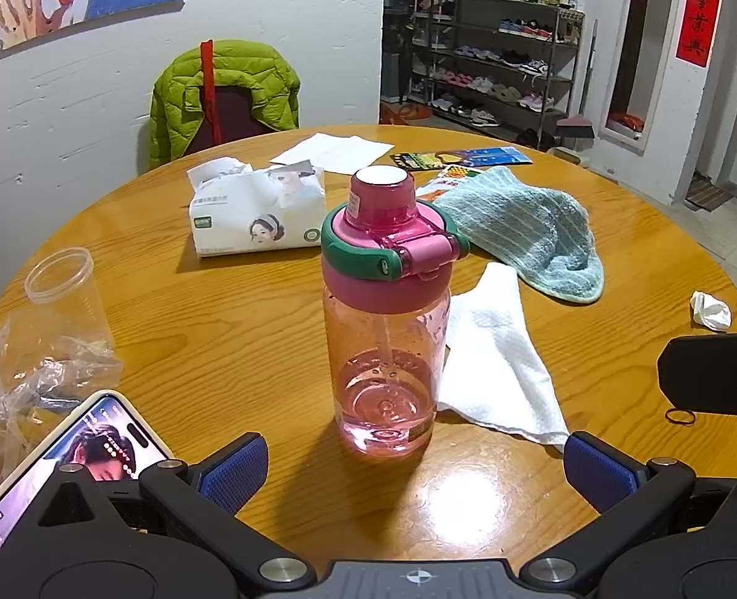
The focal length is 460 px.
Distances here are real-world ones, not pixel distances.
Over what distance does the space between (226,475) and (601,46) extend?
3.100 metres

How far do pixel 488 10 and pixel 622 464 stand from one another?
3.545 metres

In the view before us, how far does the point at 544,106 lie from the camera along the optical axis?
261.7 cm

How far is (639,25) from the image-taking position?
210.7cm

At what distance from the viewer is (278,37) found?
1.534 m

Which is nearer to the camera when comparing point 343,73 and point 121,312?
point 121,312

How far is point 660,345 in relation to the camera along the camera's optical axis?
386mm

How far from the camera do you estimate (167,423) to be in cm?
32.9

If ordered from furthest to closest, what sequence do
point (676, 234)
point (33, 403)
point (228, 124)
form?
1. point (228, 124)
2. point (676, 234)
3. point (33, 403)

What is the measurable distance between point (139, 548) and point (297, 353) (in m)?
0.332

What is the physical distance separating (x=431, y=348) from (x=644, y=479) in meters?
0.172

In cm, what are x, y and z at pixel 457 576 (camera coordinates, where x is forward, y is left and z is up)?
(5.6, -1.2, -3.9)

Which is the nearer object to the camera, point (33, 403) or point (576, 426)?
point (33, 403)

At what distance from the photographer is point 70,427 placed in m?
0.244

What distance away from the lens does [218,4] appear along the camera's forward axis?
1.336 metres

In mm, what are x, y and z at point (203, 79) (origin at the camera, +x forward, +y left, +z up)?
(1319, 557, 717)

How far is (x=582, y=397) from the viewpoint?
0.343 m

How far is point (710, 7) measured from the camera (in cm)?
157.7

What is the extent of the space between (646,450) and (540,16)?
10.025 ft

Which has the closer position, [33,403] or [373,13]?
[33,403]

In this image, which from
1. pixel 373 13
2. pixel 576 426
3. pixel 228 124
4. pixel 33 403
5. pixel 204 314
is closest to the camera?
pixel 33 403

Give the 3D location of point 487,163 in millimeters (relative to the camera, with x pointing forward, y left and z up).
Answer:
(731, -196, 231)

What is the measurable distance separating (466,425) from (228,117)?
1408 millimetres
